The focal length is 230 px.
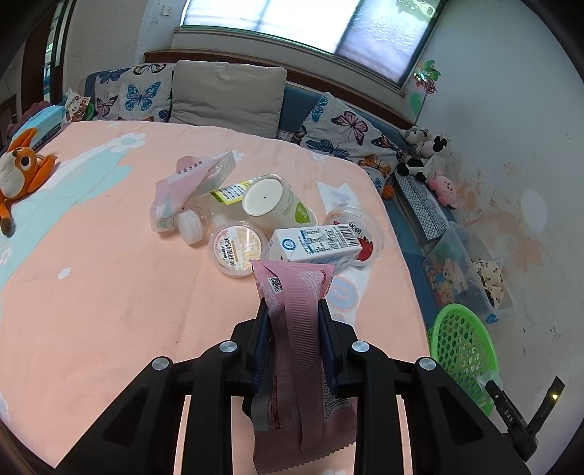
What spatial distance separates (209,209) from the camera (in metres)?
0.25

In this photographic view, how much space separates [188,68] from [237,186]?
105.8cm

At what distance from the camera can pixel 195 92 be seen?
0.85m

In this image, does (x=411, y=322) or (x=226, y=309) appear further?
(x=411, y=322)

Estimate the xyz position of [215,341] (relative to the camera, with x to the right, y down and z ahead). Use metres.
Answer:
(-0.077, 0.094, 0.204)

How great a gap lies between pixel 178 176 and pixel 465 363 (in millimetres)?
674

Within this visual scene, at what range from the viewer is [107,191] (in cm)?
26.7

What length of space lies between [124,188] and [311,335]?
0.36 metres

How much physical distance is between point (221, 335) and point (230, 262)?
0.08 m

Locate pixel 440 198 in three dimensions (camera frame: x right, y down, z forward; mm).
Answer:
(821, -276, 1024)

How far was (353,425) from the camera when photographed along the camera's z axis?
101 millimetres

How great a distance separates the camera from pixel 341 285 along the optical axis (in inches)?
12.08

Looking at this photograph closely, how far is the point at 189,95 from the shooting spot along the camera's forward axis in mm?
856

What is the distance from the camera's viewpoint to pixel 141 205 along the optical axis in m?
0.27

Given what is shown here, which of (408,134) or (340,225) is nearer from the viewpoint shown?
(340,225)

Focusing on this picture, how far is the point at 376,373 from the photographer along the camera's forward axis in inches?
2.45

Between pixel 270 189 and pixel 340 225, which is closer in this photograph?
pixel 270 189

